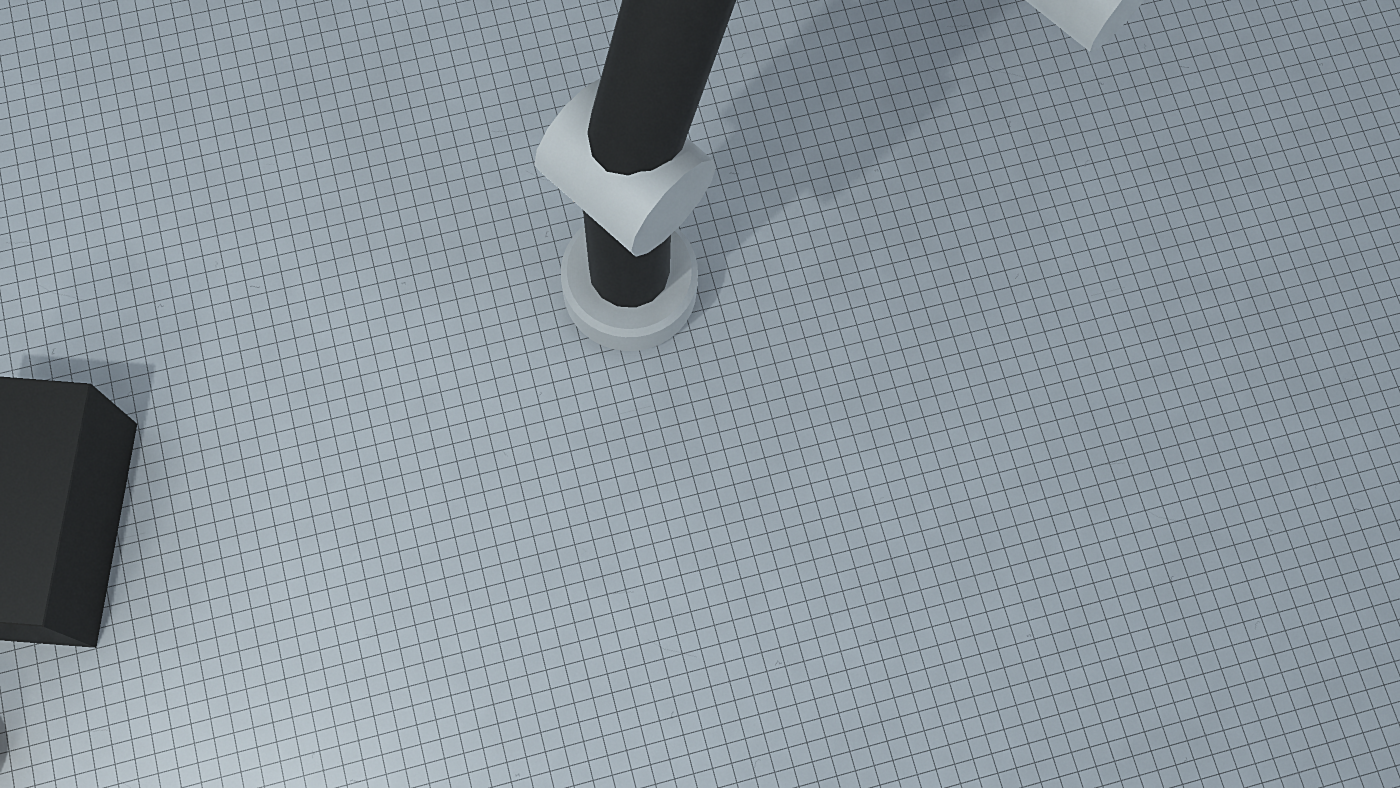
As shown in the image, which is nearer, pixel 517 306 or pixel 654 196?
pixel 654 196

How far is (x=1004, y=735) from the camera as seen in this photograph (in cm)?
93.7

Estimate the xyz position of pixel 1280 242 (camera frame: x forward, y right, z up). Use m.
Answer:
(1.034, 0.379, 0.099)

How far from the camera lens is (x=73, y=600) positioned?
894mm

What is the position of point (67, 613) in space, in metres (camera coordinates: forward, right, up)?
(0.887, -0.354, -0.123)

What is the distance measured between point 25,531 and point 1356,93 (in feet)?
2.893

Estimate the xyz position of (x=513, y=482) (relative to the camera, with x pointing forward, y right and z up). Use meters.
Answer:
(0.972, -0.115, -0.054)

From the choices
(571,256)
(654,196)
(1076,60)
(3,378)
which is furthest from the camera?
(1076,60)

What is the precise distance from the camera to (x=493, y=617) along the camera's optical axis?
3.111 feet

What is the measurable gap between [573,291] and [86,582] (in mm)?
330

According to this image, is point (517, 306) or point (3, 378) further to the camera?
point (517, 306)

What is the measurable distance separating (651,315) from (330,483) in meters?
0.222

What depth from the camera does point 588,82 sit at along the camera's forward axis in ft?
3.452

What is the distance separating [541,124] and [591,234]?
185 mm

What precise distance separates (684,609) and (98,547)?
1.135ft

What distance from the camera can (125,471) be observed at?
37.83 inches

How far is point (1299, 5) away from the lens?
1.085m

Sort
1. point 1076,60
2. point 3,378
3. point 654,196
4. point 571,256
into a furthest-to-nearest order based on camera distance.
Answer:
point 1076,60, point 571,256, point 3,378, point 654,196

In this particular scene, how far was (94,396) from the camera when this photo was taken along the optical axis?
2.957ft

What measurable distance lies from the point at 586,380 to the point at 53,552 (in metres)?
0.324

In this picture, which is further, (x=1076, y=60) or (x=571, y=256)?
(x=1076, y=60)

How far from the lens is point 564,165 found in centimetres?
81.4

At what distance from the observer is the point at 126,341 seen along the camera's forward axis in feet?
3.252
